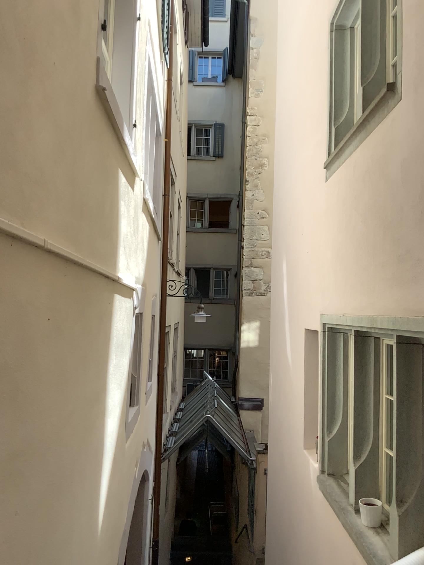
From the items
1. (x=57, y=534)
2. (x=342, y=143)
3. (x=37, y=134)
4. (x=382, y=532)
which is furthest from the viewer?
(x=342, y=143)

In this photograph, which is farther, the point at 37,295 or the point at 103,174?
the point at 103,174

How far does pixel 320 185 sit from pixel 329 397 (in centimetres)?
186

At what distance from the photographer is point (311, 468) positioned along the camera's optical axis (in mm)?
4082

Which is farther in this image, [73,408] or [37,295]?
[73,408]

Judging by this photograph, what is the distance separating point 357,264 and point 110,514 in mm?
2453

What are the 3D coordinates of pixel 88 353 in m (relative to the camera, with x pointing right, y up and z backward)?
(-0.65, -0.38, -2.47)

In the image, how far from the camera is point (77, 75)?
81.1 inches

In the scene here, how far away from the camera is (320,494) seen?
3705 millimetres

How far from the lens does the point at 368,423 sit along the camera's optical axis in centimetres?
311

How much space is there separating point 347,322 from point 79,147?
6.91 feet

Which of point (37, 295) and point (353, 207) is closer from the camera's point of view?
point (37, 295)

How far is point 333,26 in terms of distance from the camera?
4172mm

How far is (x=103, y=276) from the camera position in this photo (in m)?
2.71

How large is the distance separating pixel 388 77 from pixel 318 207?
1.73 metres

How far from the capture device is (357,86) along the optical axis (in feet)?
11.1

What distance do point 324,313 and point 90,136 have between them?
2.46m

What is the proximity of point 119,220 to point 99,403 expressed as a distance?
1.18 meters

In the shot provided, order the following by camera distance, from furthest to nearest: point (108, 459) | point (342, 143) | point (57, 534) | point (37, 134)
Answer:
1. point (342, 143)
2. point (108, 459)
3. point (57, 534)
4. point (37, 134)

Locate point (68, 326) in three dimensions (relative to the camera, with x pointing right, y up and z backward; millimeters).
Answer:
(-641, -203, -2086)

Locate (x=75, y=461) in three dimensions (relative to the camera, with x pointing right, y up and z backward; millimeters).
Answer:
(-665, -871, -2270)

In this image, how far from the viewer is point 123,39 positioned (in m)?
4.49

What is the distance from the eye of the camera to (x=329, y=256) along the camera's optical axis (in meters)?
3.88
